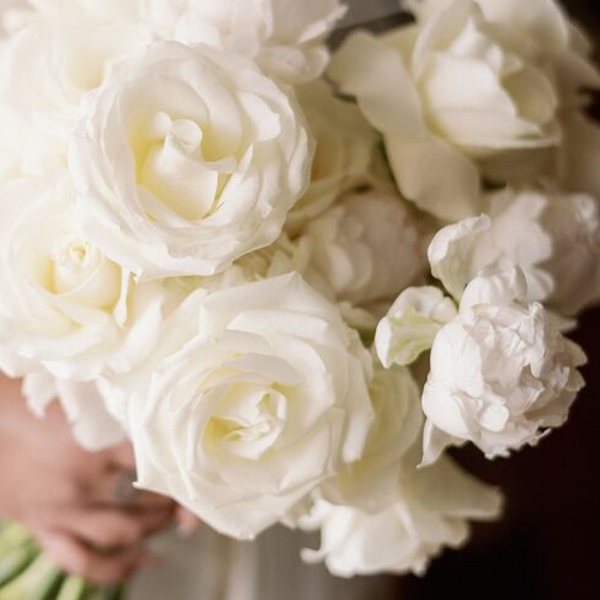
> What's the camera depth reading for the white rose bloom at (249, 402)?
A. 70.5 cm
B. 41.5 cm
A.
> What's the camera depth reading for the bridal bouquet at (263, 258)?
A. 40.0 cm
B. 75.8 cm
B.
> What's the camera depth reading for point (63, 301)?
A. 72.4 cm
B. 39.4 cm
A.
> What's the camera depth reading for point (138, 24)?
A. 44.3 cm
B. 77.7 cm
B.
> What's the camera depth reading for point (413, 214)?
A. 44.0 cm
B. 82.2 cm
B.
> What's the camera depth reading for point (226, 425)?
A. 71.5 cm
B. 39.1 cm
A.
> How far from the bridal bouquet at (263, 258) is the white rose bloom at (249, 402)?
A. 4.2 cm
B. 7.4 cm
B.
